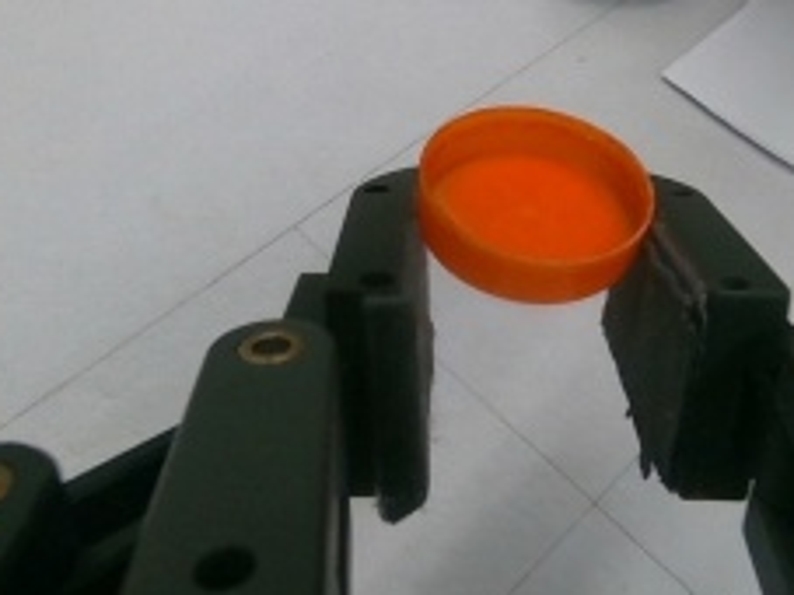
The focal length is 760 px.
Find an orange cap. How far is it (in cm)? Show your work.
Position in the image: (533, 187)
Edges: (421, 206), (652, 206)
Span in pixels = 652 - 421 = 231 px
Physical span ≈ 3.1 cm
Distance = focal length · physical span / span in pixels = 760 · 3.1 / 231 = 10.2 cm
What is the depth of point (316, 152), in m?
0.190
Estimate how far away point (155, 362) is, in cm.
15.8
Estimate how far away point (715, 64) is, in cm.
21.0
